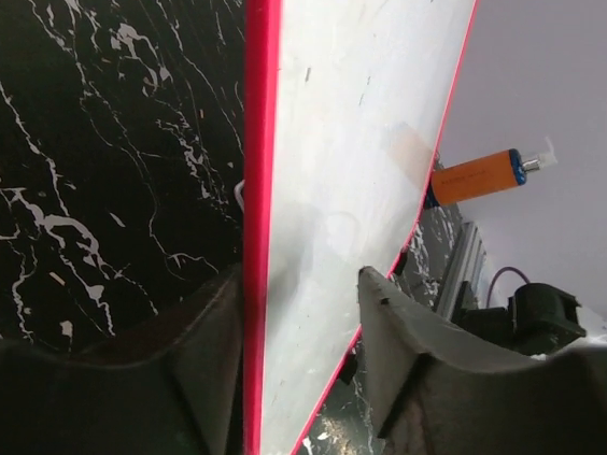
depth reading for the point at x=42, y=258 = 186 mm
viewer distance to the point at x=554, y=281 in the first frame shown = 856 mm
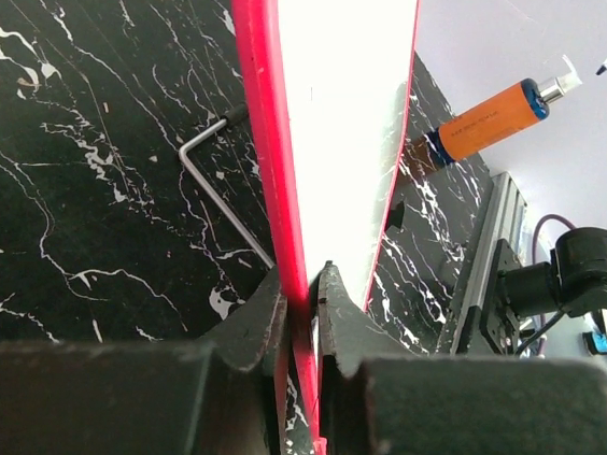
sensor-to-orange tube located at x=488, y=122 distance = 531 mm
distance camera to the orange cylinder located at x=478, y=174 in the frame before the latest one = 608 mm
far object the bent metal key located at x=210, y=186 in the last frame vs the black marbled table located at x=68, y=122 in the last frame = The bent metal key
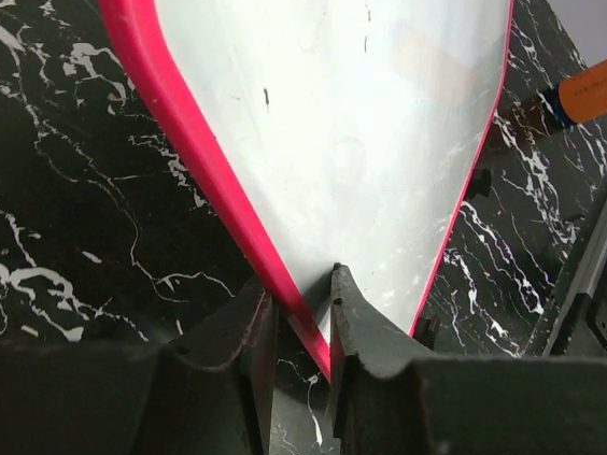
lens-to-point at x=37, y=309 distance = 202 mm
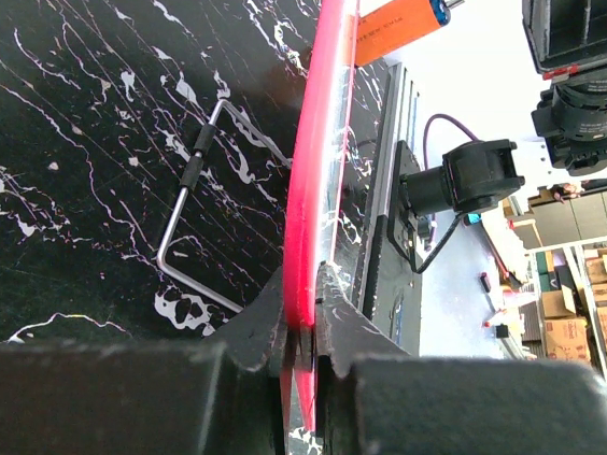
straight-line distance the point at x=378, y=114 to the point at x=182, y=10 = 360 mm
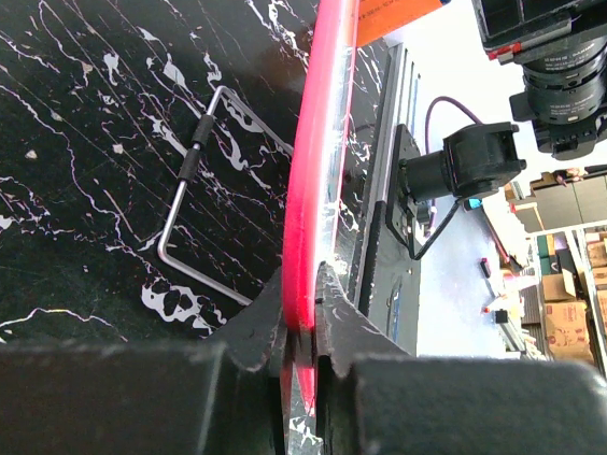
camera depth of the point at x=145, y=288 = 245 mm
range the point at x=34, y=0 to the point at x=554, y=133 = 398 mm
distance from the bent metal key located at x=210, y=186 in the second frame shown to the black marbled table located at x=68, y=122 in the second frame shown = 92 mm
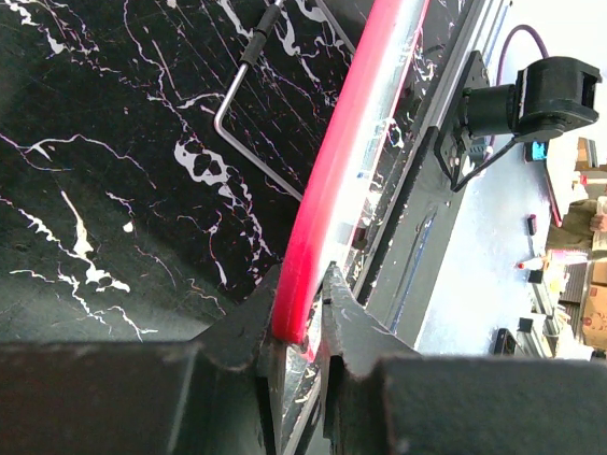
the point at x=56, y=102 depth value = 205 mm
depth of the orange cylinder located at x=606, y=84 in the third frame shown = 450 mm
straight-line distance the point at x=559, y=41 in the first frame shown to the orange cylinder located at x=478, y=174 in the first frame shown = 294 mm
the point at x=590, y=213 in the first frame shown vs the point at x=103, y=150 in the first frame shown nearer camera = The point at x=103, y=150 in the first frame shown
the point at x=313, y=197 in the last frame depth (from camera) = 106 mm
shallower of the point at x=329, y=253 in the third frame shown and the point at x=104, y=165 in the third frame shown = The point at x=329, y=253 in the third frame shown
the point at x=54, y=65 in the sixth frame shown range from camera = 204 mm
